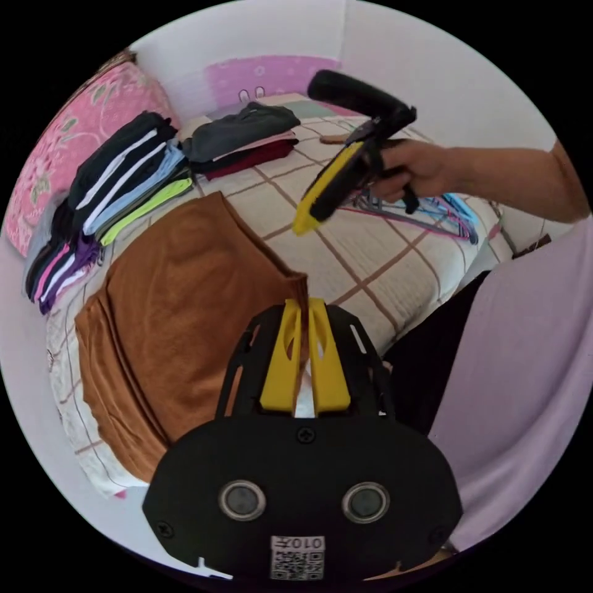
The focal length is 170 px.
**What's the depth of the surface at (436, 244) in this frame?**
365 millimetres

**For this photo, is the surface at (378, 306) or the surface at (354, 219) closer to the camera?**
the surface at (378, 306)

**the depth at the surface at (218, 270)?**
331 millimetres

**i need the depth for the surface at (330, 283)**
331 millimetres

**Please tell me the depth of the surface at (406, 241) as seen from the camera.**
367 millimetres

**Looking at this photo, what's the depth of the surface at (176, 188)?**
399 millimetres

